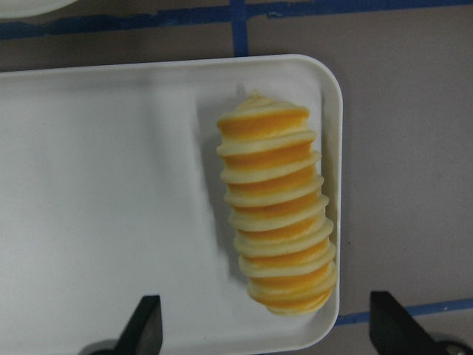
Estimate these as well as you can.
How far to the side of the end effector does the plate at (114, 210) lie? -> left: 10.0 centimeters
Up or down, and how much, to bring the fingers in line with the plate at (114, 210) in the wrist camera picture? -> up: 2.5 centimeters
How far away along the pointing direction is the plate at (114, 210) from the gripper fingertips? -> 8.7 centimeters
